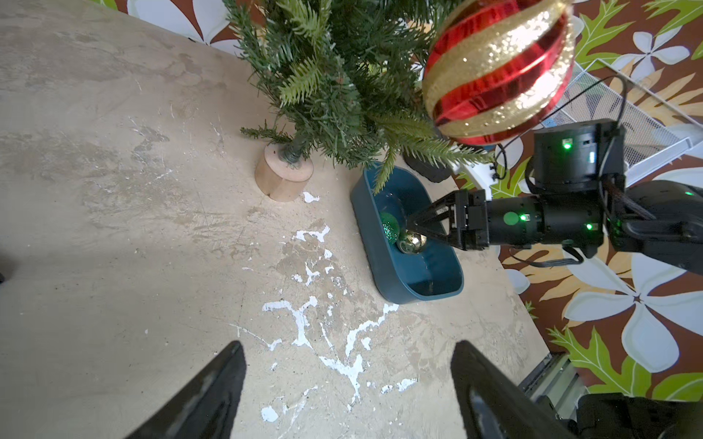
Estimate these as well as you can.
**Where is the large red-and-gold ornament at x=496, y=77 left-right relative to the gripper fingers, and how far?**
7.1 cm to the right.

**Where does the large red-and-gold ornament at x=496, y=77 lie vertically with respect to the gripper's line of approach, according to the wrist camera?**
9.1 cm up.

**how far till the fingertips are even with the green ornament at x=391, y=227**
34.0 cm.

